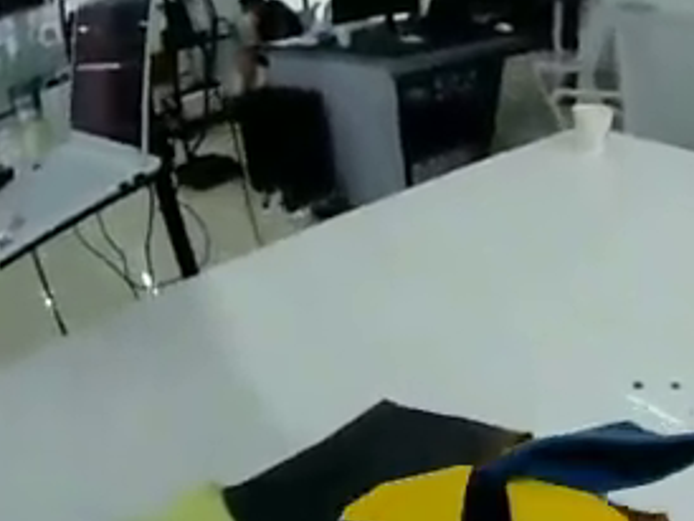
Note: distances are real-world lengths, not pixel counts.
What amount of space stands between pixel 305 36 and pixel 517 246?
2.482 m

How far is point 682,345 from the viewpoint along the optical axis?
1.367 feet

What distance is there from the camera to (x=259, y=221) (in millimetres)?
2633

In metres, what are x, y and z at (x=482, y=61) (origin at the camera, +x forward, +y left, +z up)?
(2.224, -0.580, 0.891)

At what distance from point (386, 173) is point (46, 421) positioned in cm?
203.7

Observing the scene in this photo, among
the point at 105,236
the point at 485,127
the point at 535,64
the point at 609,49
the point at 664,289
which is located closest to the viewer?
the point at 664,289

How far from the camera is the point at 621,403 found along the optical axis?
1.242 ft

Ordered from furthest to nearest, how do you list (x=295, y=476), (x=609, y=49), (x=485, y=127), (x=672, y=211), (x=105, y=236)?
(x=105, y=236)
(x=485, y=127)
(x=609, y=49)
(x=672, y=211)
(x=295, y=476)

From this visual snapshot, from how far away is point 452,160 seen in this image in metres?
2.405

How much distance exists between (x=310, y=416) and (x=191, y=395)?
0.122 m

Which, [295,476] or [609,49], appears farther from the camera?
[609,49]

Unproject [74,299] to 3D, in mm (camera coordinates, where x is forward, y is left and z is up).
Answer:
(2266, 1281, -192)

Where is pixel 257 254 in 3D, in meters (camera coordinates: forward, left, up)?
(0.699, 0.119, 0.007)

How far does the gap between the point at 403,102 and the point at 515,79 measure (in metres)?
0.550

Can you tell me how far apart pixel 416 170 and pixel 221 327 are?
6.165 ft

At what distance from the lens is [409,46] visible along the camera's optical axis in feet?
7.146

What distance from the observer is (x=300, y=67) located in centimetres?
260.8

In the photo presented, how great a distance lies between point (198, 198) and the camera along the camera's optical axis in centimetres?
302.7

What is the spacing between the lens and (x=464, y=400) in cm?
42.0

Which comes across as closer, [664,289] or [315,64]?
[664,289]

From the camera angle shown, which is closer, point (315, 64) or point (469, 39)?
point (469, 39)

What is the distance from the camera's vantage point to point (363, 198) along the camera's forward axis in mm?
2579

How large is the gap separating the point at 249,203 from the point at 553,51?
1.728 m
